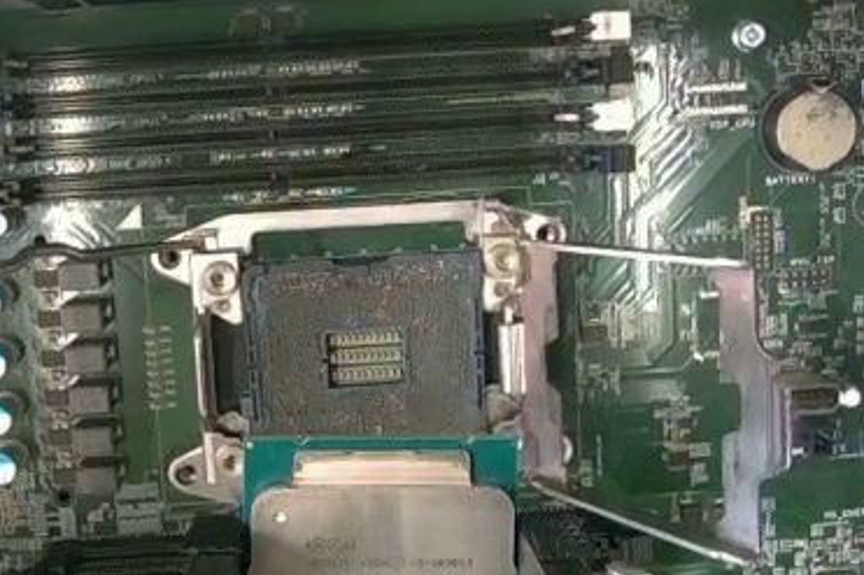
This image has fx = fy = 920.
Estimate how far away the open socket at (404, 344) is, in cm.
22.6
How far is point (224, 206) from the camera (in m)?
0.23
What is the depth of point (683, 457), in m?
0.24
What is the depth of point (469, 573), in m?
0.14
